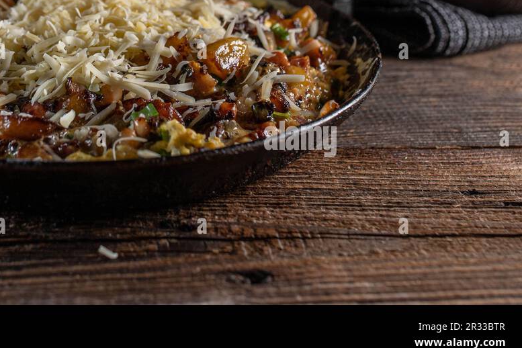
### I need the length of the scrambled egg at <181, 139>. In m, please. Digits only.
0.029

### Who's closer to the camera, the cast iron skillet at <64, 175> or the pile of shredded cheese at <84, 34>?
cast iron skillet

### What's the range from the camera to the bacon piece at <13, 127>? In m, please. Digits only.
0.524

